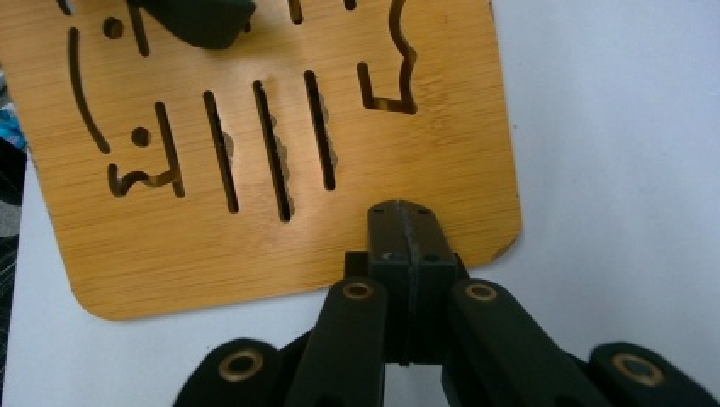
depth at the surface at (432,144): 10.7 cm
depth at the surface at (67,345): 11.7 cm
depth at the surface at (308,87): 10.8 cm
depth at the surface at (659,207): 10.6 cm
depth at the surface at (104,133): 11.1 cm
depth at the surface at (578,233): 10.7 cm
camera range to the surface at (80,334): 11.7 cm
d(the surface at (659,207), the surface at (104,133)): 16.5 cm
